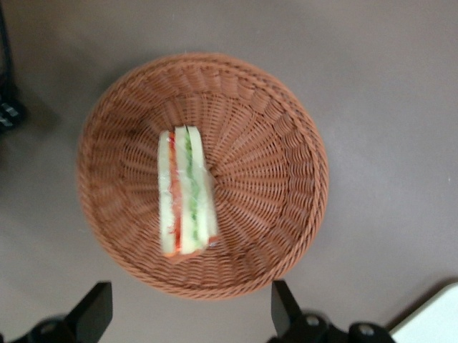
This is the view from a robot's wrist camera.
Estimate where the sandwich is relative to the camera in 3D, returning x, y, z in millimeters with axes x right, y down, z forward. Answer: (-45, 28, 283)
